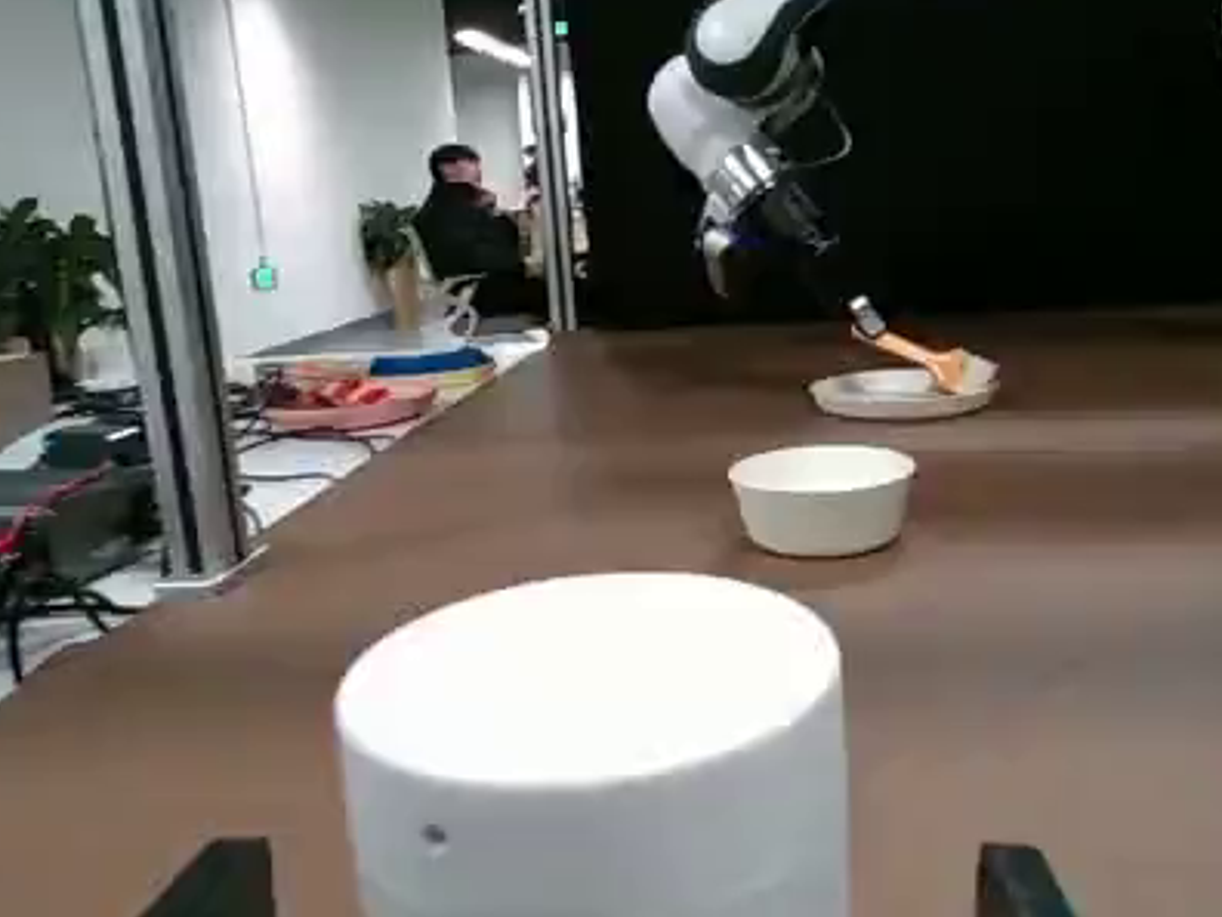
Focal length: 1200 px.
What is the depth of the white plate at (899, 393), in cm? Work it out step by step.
True size ≈ 17.5 cm
Edges: (818, 406), (998, 382)
Apparent size = √((998 - 818)² + (406 - 382)²) = 182 px
Distance from the camera = focal length · true size / apparent size = 1200 · 17.5 / 182 = 115.4 cm
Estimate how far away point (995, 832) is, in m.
0.423
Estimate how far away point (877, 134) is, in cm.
180.7
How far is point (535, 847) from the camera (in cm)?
12.5
